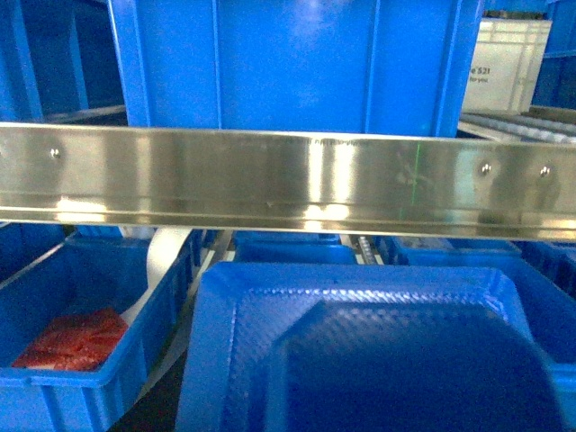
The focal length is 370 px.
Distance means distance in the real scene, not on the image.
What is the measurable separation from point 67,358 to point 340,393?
934mm

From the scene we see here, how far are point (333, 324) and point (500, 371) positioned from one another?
33 mm

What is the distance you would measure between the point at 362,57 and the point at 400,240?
0.80 metres

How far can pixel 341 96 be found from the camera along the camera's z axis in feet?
1.13

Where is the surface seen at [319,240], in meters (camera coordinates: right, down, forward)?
(0.063, 0.043, 1.029)

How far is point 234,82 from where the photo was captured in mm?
338

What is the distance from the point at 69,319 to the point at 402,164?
957mm

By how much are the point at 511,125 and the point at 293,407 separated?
0.86 metres

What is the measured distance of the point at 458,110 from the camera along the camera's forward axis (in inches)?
13.68

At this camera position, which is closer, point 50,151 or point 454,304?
point 454,304

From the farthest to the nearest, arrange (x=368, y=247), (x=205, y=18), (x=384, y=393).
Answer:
(x=368, y=247) > (x=205, y=18) > (x=384, y=393)

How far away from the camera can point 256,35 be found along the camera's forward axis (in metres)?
0.32

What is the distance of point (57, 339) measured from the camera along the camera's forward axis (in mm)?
852

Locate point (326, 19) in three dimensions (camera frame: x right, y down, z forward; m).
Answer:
(0.026, -0.182, 0.317)

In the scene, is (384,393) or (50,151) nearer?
(384,393)

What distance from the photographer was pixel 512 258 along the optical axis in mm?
1010

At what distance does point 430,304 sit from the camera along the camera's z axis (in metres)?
0.09

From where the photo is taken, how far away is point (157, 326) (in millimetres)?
787

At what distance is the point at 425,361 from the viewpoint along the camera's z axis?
7.1 centimetres

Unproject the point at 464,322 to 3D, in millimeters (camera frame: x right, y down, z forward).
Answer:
(37, 21, 79)

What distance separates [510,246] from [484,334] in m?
1.12

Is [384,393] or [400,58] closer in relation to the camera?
[384,393]

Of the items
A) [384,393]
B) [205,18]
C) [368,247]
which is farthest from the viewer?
[368,247]
